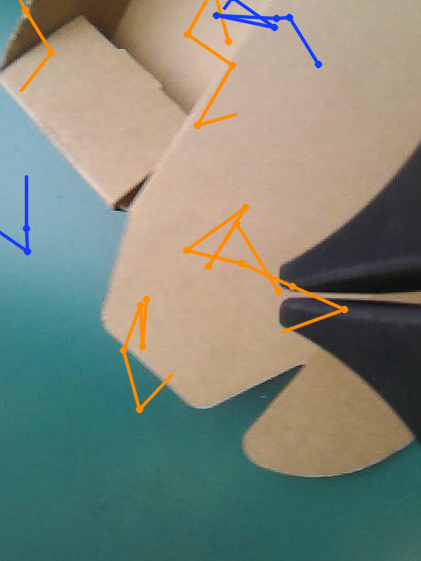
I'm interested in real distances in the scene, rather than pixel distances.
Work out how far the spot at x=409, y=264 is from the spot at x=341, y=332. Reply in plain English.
The Euclidean distance from the spot at x=409, y=264 to the spot at x=341, y=332 measures 2.2 cm.
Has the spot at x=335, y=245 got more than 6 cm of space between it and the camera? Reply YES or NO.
YES
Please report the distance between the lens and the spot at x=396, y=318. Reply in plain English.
The scene depth at the spot at x=396, y=318 is 7.5 cm.
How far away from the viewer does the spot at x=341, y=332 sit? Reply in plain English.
From the viewpoint of this photo, the spot at x=341, y=332 is 9.1 cm away.
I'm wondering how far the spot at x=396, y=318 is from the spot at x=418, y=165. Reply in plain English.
Between the spot at x=418, y=165 and the spot at x=396, y=318, the distance is 2.1 cm.
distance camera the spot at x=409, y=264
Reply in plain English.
The depth of the spot at x=409, y=264 is 7.3 cm.
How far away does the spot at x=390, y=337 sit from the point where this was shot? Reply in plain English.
The scene depth at the spot at x=390, y=337 is 7.6 cm.
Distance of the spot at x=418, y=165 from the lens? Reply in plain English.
From the lens, the spot at x=418, y=165 is about 7.1 cm away.
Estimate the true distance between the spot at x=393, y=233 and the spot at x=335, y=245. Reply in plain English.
The actual distance between the spot at x=393, y=233 and the spot at x=335, y=245 is close to 1.9 cm.
